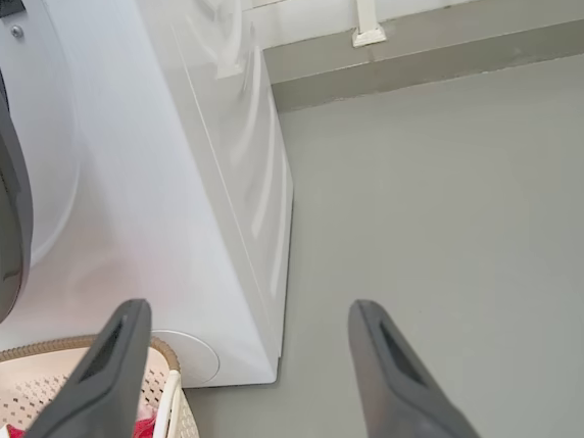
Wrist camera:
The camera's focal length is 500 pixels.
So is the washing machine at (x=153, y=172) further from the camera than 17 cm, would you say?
Yes.
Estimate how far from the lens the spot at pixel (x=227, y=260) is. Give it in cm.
44.1 cm.
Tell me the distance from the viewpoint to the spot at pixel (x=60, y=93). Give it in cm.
It's about 36.1 cm away.
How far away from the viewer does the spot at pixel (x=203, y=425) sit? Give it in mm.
Maybe 544 mm.
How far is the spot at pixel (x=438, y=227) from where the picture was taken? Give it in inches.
28.5 in or so.
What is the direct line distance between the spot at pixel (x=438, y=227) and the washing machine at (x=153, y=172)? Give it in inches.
They're about 18.1 in apart.
